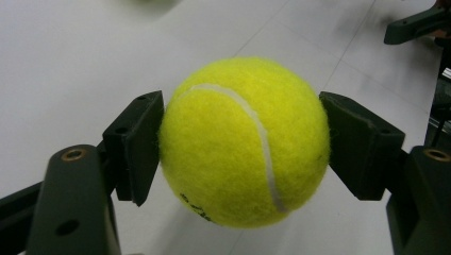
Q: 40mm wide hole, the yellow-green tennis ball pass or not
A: Nope.
